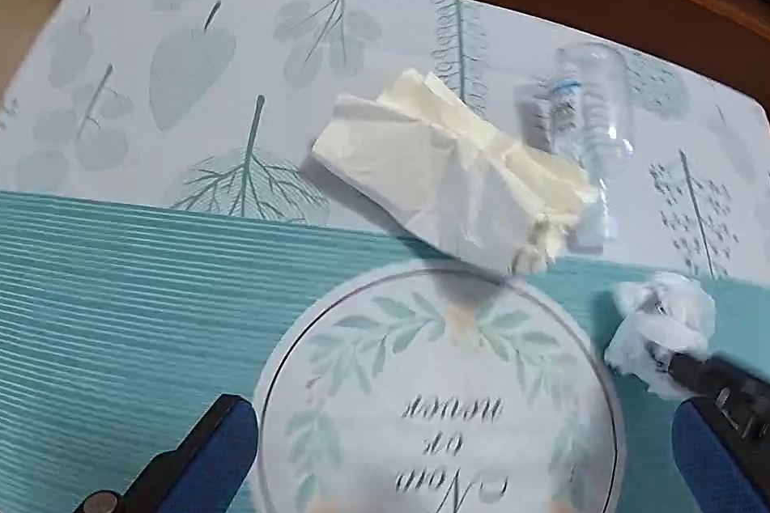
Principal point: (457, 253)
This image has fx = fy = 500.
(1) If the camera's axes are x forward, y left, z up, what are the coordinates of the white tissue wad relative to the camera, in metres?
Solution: (0.254, -0.112, -0.036)
